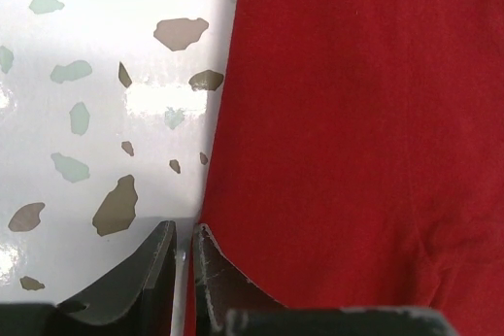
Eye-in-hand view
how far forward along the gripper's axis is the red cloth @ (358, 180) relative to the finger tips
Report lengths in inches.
1.0 inches
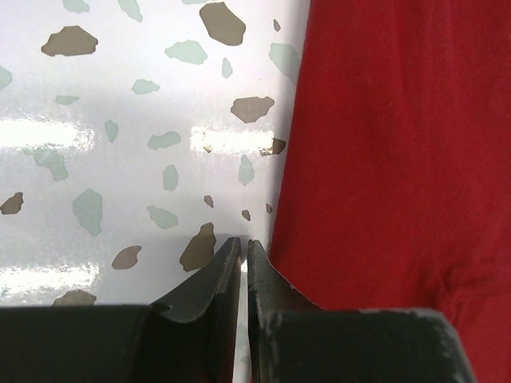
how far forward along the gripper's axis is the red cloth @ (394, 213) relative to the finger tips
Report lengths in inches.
0.8 inches
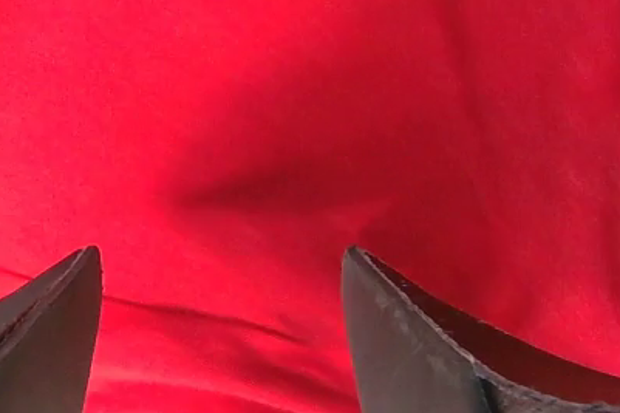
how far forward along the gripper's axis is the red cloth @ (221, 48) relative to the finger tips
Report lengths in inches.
1.2 inches
